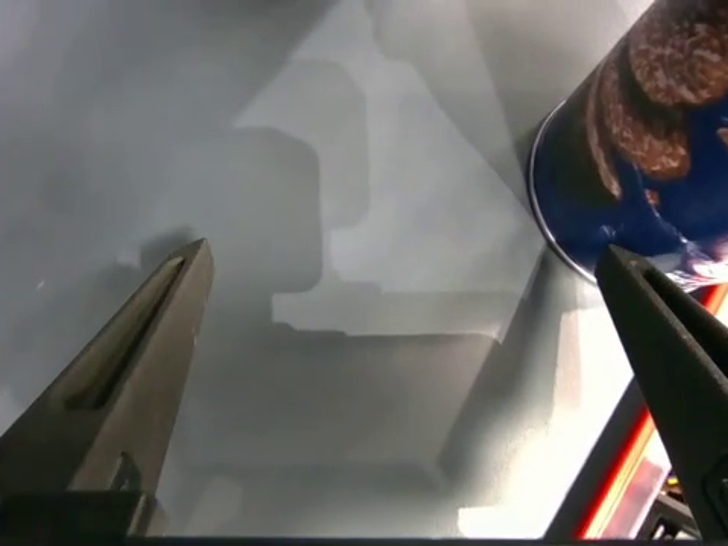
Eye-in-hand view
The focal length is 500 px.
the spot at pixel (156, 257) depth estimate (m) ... 0.137
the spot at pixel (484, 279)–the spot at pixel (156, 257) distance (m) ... 0.091
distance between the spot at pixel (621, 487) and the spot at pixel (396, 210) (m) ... 0.102
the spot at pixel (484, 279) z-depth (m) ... 0.140
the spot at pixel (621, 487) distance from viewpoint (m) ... 0.140
